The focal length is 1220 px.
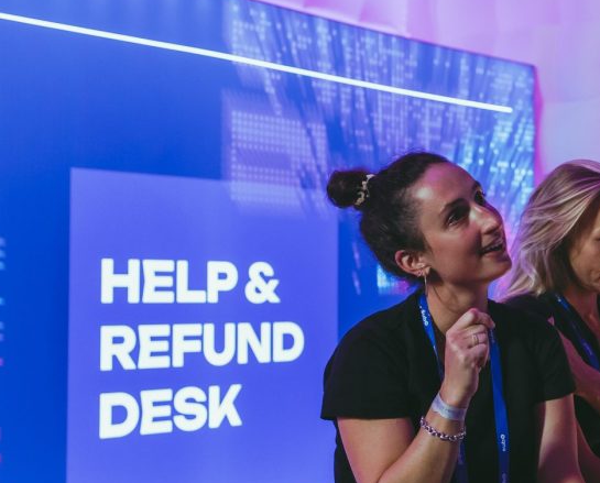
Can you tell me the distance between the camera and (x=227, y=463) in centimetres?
366

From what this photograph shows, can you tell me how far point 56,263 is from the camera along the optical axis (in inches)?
130

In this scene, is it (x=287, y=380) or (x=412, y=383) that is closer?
(x=412, y=383)

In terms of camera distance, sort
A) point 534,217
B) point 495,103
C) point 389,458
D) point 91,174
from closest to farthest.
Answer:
point 389,458
point 534,217
point 91,174
point 495,103

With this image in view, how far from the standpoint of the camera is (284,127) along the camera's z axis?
13.1ft

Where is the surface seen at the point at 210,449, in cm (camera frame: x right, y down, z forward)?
(-26, 61, 361)

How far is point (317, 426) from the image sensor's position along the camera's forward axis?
156 inches

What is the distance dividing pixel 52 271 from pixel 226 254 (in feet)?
1.95

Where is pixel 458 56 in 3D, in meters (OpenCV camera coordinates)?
(0.62, -0.73, 4.77)

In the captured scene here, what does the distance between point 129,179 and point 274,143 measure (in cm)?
60

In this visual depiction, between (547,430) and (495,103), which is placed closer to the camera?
(547,430)

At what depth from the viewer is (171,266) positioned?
3.54m

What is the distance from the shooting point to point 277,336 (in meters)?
3.84

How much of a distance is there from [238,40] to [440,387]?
2076 millimetres

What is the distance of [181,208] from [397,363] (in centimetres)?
166

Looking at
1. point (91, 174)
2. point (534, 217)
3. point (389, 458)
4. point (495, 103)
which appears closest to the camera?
point (389, 458)

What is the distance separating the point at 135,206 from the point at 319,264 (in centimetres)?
78

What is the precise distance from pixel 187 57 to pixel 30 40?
53cm

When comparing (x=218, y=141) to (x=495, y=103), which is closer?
(x=218, y=141)

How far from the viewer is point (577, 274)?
273 cm

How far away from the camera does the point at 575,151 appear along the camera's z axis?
5168 mm

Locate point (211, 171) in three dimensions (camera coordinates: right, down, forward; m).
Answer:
(-0.27, -0.21, 3.73)

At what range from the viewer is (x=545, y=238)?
108 inches
